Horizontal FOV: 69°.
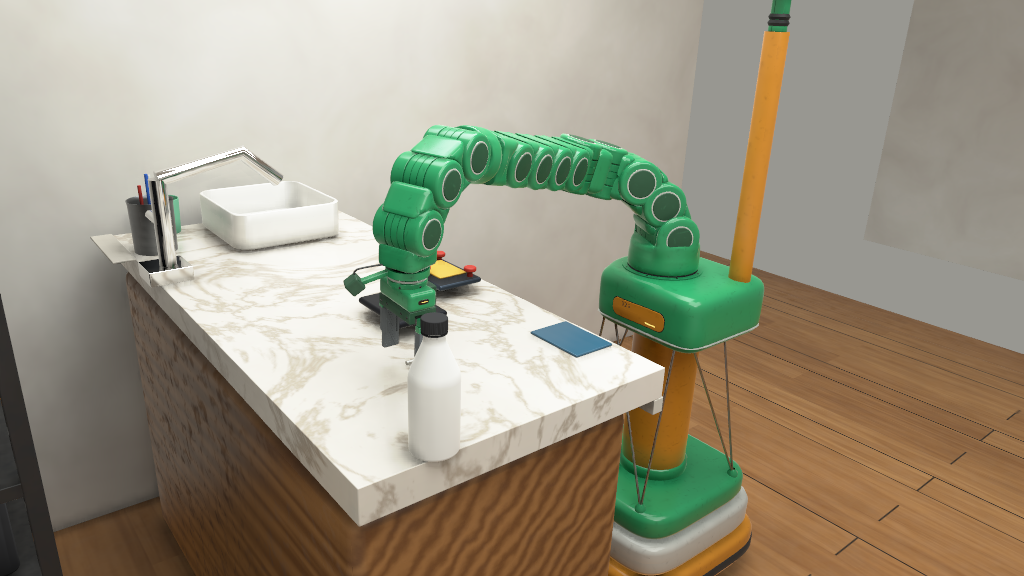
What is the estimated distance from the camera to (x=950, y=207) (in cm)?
476.0

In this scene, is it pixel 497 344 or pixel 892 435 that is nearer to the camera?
pixel 497 344

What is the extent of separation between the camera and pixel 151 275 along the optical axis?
61.51 inches

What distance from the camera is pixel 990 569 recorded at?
6.909 feet

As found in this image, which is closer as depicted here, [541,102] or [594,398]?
[594,398]

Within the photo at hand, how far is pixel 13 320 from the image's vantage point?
1887 millimetres

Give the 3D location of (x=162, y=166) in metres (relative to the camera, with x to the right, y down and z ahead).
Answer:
(-0.943, -0.328, 2.000)

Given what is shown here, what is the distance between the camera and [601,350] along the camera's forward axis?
1360 millimetres

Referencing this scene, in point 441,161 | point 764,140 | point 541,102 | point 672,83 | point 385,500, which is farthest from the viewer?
point 672,83

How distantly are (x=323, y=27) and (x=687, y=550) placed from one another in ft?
5.758

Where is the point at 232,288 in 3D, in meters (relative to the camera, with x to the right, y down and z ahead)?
(-0.596, 0.001, 1.583)

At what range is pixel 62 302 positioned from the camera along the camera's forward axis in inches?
76.60

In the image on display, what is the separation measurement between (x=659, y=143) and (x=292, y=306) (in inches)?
85.49

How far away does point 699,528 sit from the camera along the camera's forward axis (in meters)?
1.884

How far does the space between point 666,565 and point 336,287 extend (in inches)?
41.16

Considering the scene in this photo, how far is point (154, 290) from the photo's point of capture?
1.638 metres

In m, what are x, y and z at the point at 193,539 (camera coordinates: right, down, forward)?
(-0.802, 0.633, 1.868)

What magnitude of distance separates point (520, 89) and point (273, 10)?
934mm

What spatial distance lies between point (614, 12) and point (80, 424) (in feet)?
7.526

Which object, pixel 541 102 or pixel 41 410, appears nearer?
pixel 41 410

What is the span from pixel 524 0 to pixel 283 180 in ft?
3.467

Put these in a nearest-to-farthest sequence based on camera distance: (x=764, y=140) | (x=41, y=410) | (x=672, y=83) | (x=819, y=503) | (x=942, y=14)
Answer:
(x=764, y=140)
(x=41, y=410)
(x=819, y=503)
(x=672, y=83)
(x=942, y=14)

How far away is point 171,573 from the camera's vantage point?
1.976 m
